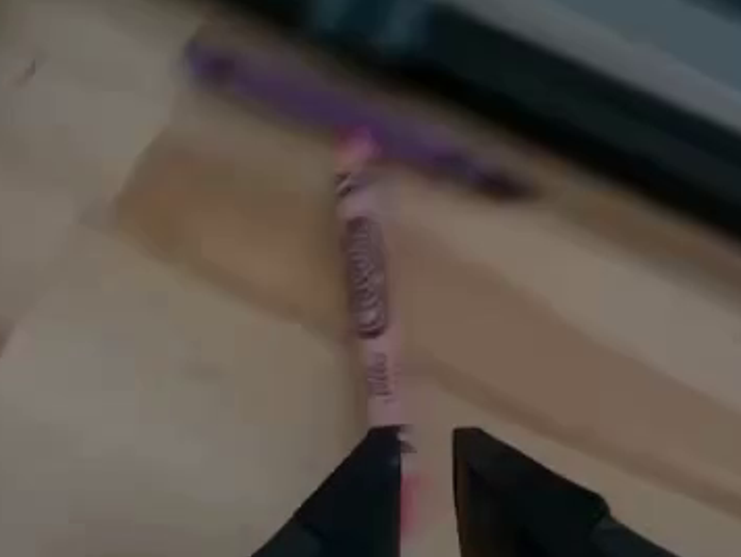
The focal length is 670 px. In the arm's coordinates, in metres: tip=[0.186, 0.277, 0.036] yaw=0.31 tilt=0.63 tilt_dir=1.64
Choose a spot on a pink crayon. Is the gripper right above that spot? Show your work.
Pink crayon: pixel (370, 300)
Going straight down, the gripper lands at: (388, 472)
Gap right in the picture ~ -0.004 m
Gap up in the picture ~ 0.039 m
Picture right, in the arm's axes = (cos(yaw), sin(yaw)) = (cos(0.31), sin(0.31)) = (0.952, 0.305)
Picture up, in the arm's axes = (-sin(yaw), cos(yaw)) = (-0.305, 0.952)
Move = gap right * picture right + gap up * picture up = -0.004 * (0.952, 0.305) + 0.039 * (-0.305, 0.952) = (-0.016, 0.036) m
Target = tip + move = (0.186, 0.277) + (-0.016, 0.036) = (0.170, 0.313) m
Distance to move = sqrt((-0.016)**2 + 0.036**2) = 0.039 m
Lined up (within 0.02 m)? 0.039 >= 0.02, so no
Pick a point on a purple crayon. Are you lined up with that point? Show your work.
Purple crayon: pixel (347, 121)
Going straight down, the gripper lands at: (388, 472)
Gap right in the picture ~ -0.010 m
Gap up in the picture ~ 0.085 m
Picture right, in the arm's axes = (cos(yaw), sin(yaw)) = (cos(0.31), sin(0.31)) = (0.952, 0.305)
Picture up, in the arm's axes = (-sin(yaw), cos(yaw)) = (-0.305, 0.952)
Move = gap right * picture right + gap up * picture up = -0.010 * (0.952, 0.305) + 0.085 * (-0.305, 0.952) = (-0.035, 0.078) m
Target = tip + move = (0.186, 0.277) + (-0.035, 0.078) = (0.151, 0.355) m
Distance to move = sqrt((-0.035)**2 + 0.078**2) = 0.085 m
Lined up (within 0.02 m)? 0.085 >= 0.02, so no
